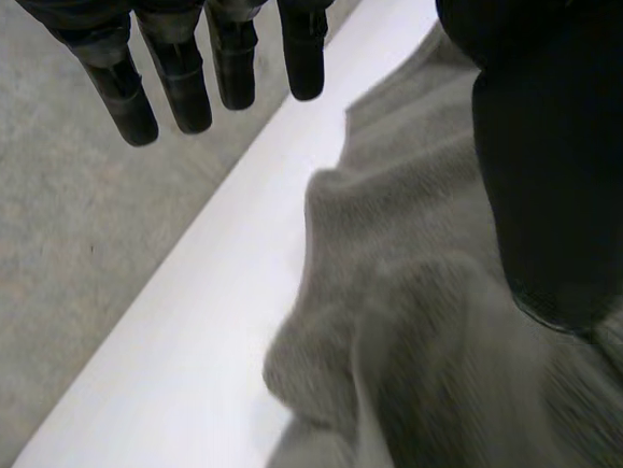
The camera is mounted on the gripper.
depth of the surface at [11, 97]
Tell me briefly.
About 0.567 metres from the camera.

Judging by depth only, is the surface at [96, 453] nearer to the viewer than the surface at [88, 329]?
yes

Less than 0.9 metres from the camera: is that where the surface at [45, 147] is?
yes

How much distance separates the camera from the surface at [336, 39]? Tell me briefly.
Around 0.820 metres.

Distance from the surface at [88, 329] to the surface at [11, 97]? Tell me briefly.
approx 0.348 metres

